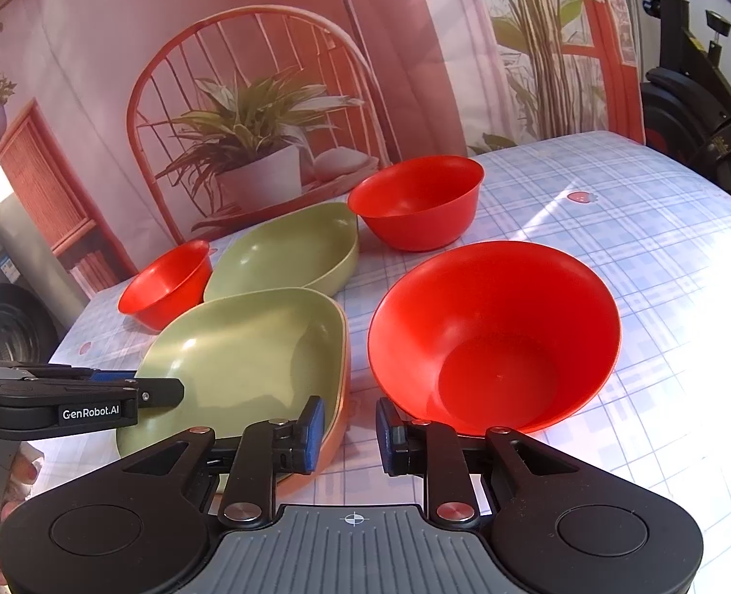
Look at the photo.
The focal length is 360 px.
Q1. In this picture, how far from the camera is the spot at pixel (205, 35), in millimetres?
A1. 391 mm

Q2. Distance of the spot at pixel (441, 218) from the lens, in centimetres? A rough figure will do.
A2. 26 cm

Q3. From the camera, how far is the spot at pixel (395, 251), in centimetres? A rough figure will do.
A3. 31 cm

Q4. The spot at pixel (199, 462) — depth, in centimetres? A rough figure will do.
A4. 7 cm

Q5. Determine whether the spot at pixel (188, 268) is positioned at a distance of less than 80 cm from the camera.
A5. Yep

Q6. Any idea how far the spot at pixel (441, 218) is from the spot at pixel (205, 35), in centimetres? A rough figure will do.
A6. 46 cm

